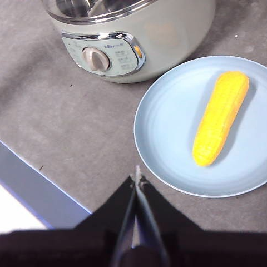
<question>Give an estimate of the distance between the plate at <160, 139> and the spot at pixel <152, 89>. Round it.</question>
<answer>8 cm.</answer>
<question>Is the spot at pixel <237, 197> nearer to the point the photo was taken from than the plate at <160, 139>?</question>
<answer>Yep.</answer>
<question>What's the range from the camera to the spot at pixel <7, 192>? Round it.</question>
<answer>40 cm.</answer>
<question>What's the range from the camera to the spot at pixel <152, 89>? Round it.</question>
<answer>37 cm.</answer>
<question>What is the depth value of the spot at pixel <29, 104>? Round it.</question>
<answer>47 cm.</answer>
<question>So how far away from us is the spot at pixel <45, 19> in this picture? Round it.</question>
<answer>59 cm.</answer>
